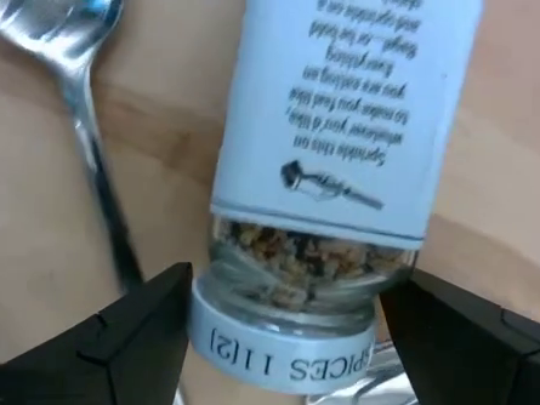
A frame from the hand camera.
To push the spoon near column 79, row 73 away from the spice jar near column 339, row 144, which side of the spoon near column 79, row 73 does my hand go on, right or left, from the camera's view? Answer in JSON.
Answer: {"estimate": "right"}
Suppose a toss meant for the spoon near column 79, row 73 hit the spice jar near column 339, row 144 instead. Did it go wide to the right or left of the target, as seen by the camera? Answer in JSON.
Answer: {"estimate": "right"}
